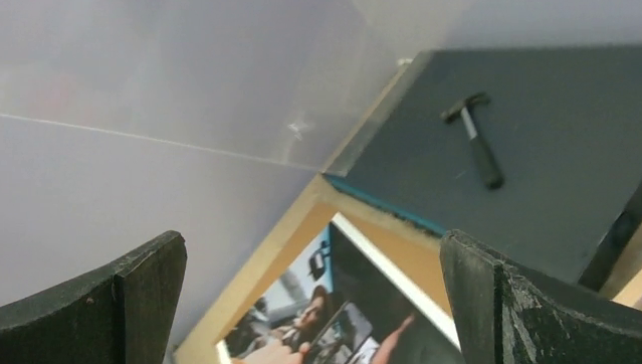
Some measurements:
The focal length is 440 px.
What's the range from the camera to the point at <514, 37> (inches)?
Around 24.9 inches
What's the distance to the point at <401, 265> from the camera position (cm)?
Around 56.3 centimeters
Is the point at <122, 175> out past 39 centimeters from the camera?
Yes
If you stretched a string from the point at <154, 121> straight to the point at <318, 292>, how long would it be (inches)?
Around 15.7 inches
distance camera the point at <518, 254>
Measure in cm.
Around 42.0 centimeters
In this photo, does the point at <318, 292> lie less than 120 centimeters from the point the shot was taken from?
Yes
